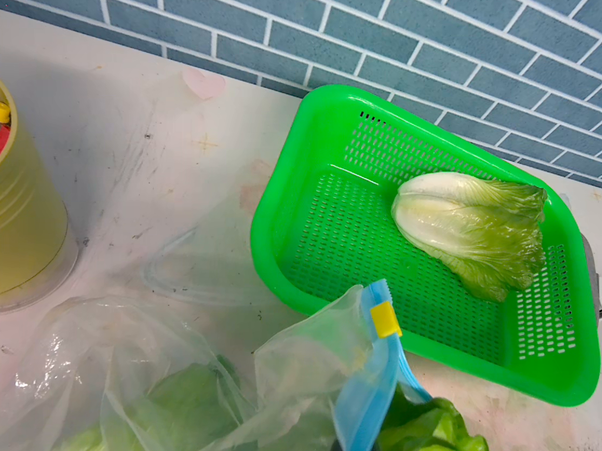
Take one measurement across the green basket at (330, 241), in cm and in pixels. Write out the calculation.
Physical size ≈ 37.4 cm
Edges: (272, 176), (594, 310)
Size in pixels = √((594 − 272)² + (310 − 176)²) = 349 px
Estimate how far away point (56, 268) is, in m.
0.298
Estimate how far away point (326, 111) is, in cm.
40.9
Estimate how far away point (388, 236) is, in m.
0.467
